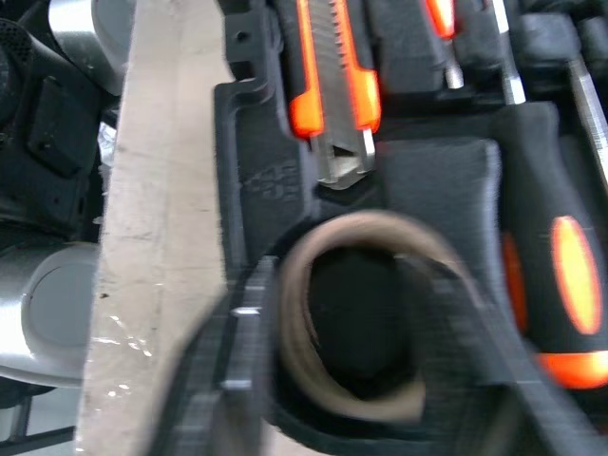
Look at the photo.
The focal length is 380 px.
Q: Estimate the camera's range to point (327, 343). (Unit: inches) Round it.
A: 4 in
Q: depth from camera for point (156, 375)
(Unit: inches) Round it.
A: 5 in
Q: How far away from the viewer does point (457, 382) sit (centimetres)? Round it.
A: 6 cm
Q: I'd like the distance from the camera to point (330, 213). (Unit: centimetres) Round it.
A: 11 cm
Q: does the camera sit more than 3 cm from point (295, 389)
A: yes
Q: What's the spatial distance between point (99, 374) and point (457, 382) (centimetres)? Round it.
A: 11 cm
